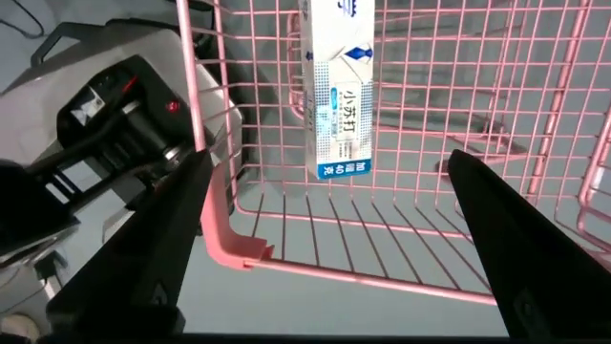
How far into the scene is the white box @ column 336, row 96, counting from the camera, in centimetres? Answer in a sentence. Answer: From the lens, the white box @ column 336, row 96 is about 28.4 cm away.
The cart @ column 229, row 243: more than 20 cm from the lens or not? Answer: yes
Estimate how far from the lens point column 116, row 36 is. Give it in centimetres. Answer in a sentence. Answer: Seen from the camera, point column 116, row 36 lies at a depth of 69.0 cm.
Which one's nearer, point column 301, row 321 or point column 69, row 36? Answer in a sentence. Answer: Weighing point column 301, row 321 against point column 69, row 36 for camera distance, the nearer is point column 69, row 36.
